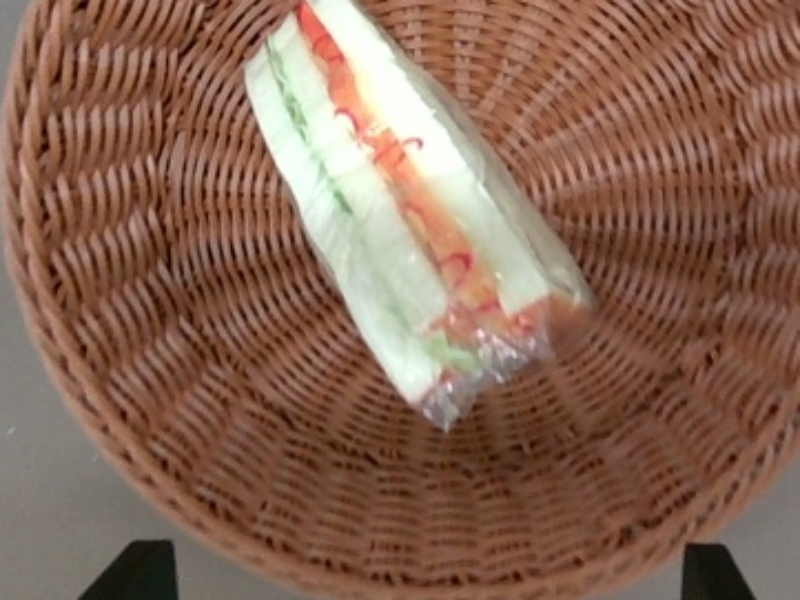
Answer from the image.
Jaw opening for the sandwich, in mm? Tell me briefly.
About 57 mm, judging by the image.
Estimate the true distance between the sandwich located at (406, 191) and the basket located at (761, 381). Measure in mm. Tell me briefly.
Looks like 151 mm.
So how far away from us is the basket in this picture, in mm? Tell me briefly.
The camera is 305 mm from the basket.
